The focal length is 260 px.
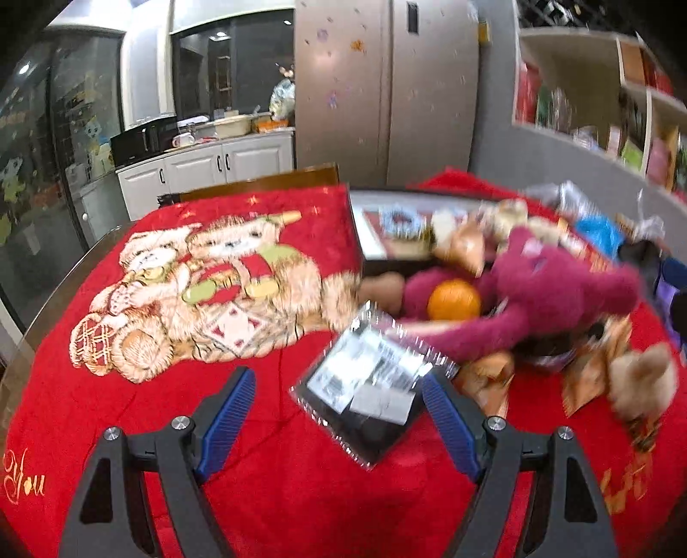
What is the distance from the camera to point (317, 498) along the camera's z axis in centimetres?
11.2

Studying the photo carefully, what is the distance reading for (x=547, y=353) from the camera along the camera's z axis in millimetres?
157

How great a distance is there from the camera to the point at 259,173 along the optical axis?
4.870ft

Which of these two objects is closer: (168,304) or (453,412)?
(453,412)

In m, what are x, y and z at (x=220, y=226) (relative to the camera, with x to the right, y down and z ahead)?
(-0.174, -0.103, 0.354)

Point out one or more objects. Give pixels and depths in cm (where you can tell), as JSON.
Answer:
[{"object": "round orange", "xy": [454, 299], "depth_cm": 17.2}, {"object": "shallow rectangular dark-rimmed tray", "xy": [363, 239]}, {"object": "blue ruffled scrunchie", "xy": [402, 220], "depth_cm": 32.2}, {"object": "fuzzy magenta plush toy", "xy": [558, 292], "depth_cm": 12.0}]

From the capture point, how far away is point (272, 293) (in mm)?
240

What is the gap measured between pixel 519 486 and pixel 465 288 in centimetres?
14.5

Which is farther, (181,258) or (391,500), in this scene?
(181,258)

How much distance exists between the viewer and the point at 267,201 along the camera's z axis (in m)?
0.425

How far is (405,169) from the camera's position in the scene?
117.5 centimetres

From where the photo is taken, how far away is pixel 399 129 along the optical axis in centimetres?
104.4

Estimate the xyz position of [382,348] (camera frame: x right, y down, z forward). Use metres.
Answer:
(0.027, 0.032, 0.157)

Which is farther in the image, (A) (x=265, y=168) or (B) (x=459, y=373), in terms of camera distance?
(A) (x=265, y=168)

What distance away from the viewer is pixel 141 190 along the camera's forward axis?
4.490 ft

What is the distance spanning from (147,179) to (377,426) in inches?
78.54

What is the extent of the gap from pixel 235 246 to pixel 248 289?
0.095m

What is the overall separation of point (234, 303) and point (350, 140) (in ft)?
3.699
